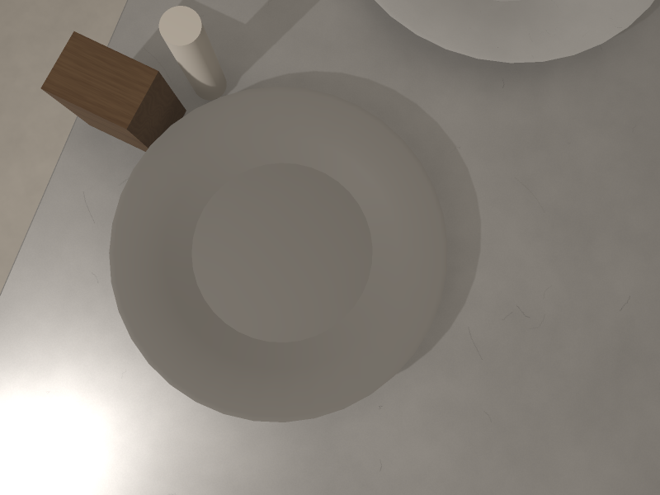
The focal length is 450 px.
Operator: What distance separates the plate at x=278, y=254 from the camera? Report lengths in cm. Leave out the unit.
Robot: 29.8
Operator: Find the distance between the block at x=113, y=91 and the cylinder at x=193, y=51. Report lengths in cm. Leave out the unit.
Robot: 5.1
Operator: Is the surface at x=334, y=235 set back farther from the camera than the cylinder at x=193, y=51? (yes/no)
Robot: Yes
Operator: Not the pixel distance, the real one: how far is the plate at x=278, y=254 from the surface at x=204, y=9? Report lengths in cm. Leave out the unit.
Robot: 18.2
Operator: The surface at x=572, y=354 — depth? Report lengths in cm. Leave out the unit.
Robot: 30.0
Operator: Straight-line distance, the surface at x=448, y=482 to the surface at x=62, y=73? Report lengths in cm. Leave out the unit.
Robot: 33.7
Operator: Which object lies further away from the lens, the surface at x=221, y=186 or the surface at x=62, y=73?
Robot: surface at x=221, y=186
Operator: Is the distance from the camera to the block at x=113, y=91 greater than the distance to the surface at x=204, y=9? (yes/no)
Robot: No
